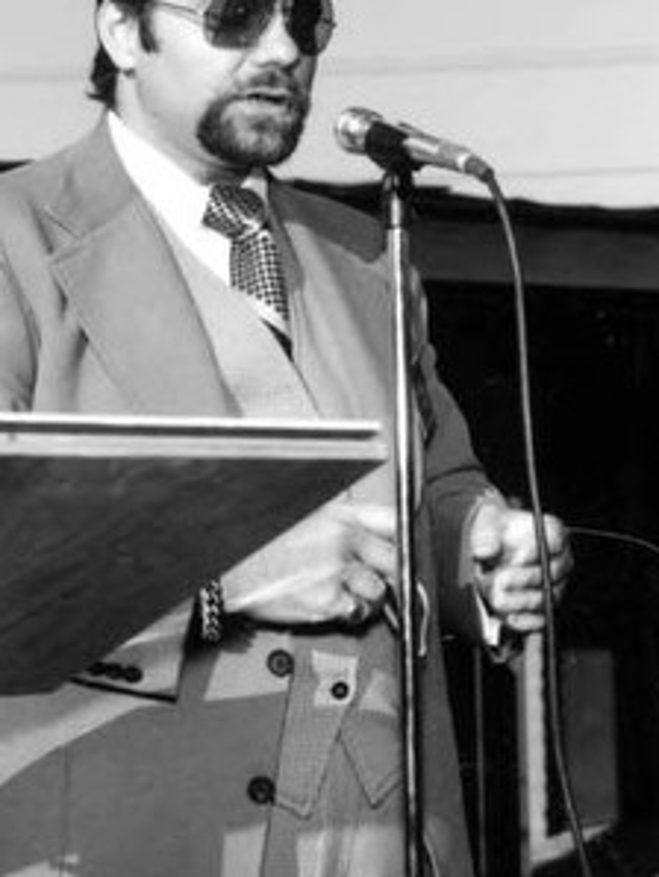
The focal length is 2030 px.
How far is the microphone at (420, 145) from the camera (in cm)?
210.7
